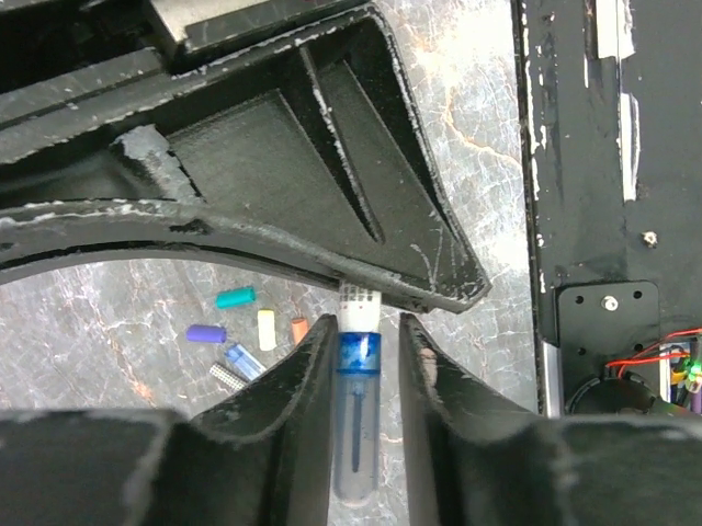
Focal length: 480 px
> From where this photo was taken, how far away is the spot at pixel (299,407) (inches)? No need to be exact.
approximately 3 inches
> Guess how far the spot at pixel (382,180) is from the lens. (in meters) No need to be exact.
approximately 0.12 meters
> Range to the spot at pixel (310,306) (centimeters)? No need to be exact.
approximately 38 centimeters
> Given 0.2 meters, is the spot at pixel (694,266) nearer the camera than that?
no
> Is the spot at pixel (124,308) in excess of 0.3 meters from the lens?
yes
